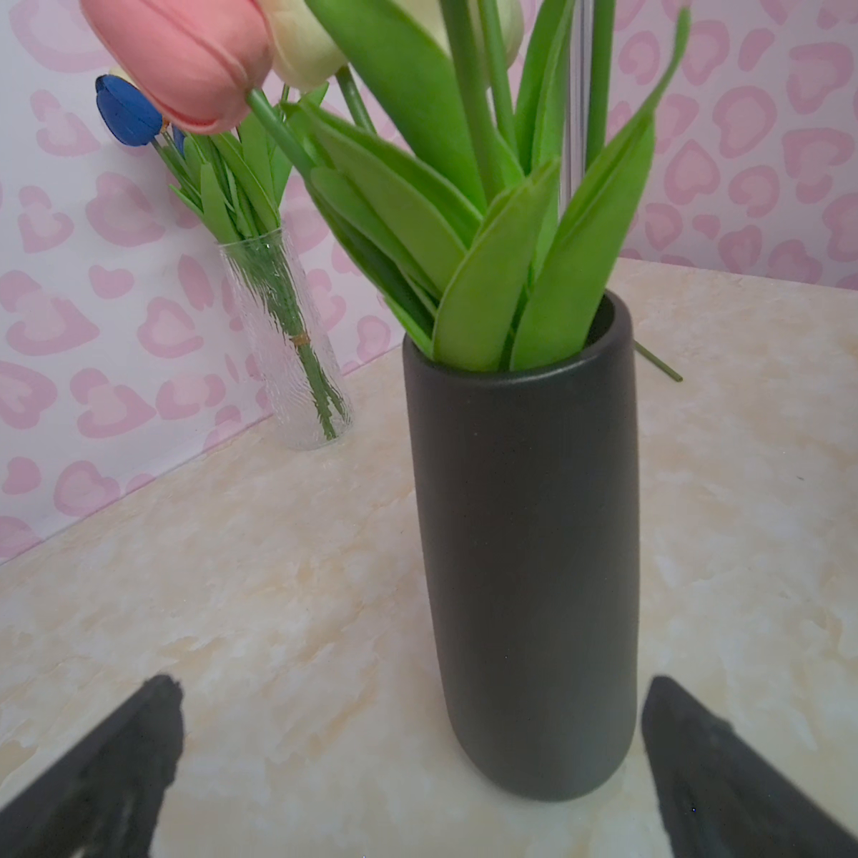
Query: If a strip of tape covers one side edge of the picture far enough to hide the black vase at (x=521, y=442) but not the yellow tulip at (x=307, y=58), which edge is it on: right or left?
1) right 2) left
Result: 1
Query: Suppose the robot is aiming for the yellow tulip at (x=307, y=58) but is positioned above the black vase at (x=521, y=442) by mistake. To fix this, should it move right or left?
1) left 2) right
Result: 1
